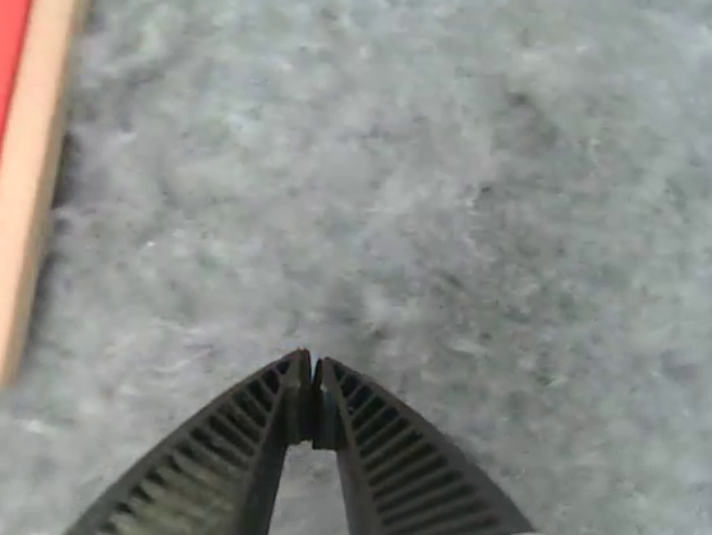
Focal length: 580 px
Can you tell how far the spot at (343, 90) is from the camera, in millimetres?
It's roughly 159 mm from the lens.
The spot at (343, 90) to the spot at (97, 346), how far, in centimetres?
Roughly 9.2 cm in a straight line.
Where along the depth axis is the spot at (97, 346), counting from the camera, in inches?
Its depth is about 5.5 in.
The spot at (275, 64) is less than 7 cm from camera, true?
no
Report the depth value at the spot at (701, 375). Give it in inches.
I'd estimate 6.2 in.
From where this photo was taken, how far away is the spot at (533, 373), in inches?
Roughly 6.0 in.
